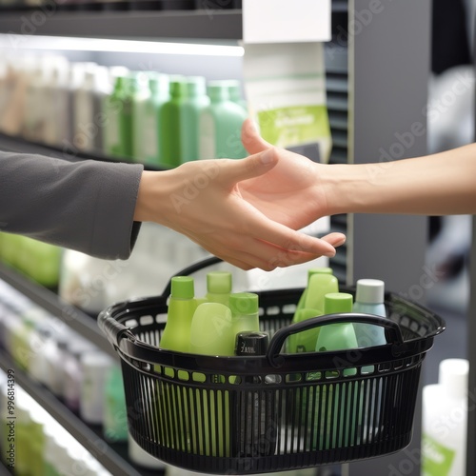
Prompt: Please report the distance between the lens and the dark bottle at x=255, y=403. I need it in feet. Tell me briefly.
Response: Estimated at 4 ft.

Prompt: Please report the distance between the lens and the white plastic bottle at x=369, y=307. I need it in feet. Tell me briefly.
Response: Estimated at 5 ft.

Prompt: Please report the distance between the lens and the black shopping basket at x=270, y=389. I need it in feet. Tell me briefly.
Response: Estimated at 4 ft.

